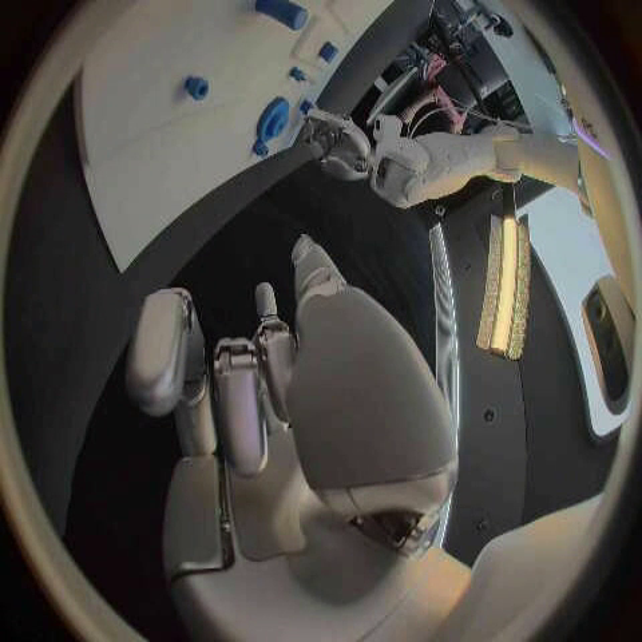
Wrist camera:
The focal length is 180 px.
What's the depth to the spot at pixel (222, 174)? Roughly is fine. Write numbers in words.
twenty centimetres

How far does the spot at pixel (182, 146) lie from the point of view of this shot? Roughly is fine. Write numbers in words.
eleven centimetres

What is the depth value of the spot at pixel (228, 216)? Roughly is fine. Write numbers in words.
thirty-three centimetres

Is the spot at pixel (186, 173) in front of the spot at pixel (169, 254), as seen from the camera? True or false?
true

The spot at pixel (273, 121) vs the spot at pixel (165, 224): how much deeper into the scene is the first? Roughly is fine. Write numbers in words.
three centimetres

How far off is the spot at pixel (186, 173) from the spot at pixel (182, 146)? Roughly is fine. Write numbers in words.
three centimetres

